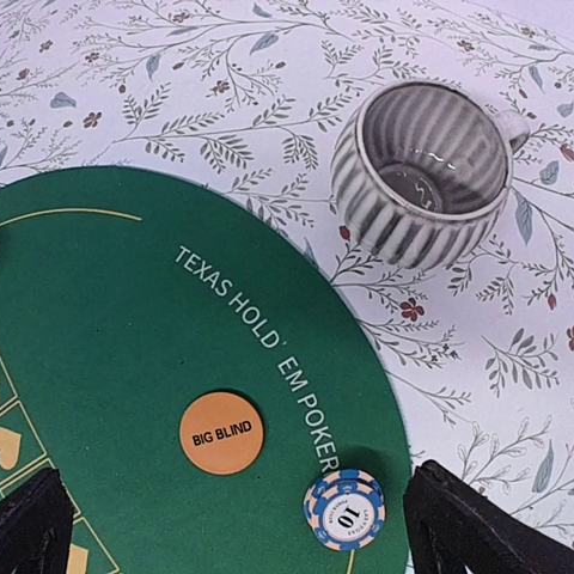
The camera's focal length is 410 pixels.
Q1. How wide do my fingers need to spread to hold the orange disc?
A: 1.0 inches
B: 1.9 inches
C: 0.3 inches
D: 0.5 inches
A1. B

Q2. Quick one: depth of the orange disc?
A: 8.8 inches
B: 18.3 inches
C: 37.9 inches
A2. A

